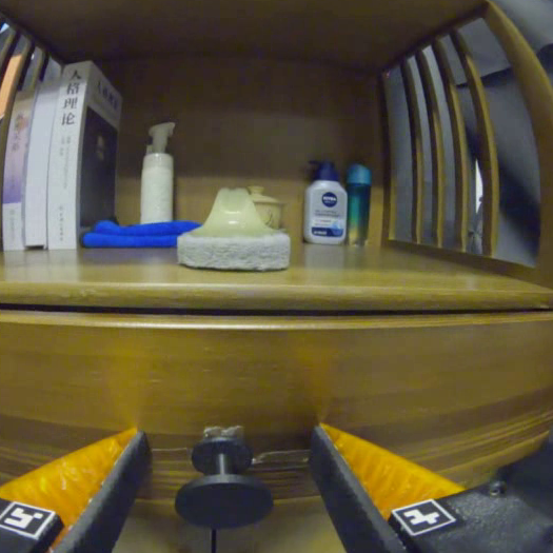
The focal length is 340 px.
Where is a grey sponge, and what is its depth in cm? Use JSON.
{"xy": [208, 252], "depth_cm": 19.2}
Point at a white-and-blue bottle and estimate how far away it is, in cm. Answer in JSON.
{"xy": [326, 194], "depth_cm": 44.2}
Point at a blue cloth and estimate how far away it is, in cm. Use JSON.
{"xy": [157, 234], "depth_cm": 34.8}
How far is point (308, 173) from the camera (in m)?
0.47
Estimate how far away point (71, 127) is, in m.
0.29
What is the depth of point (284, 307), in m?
0.15
